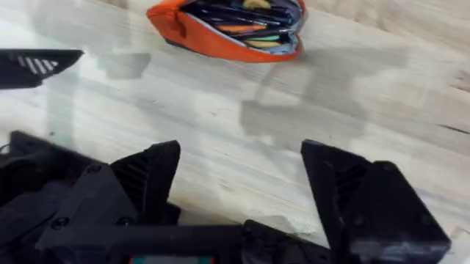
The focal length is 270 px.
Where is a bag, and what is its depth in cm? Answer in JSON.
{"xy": [213, 37], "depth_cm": 35.5}
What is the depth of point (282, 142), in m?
0.47
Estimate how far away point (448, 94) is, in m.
0.41
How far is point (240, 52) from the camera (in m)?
0.36
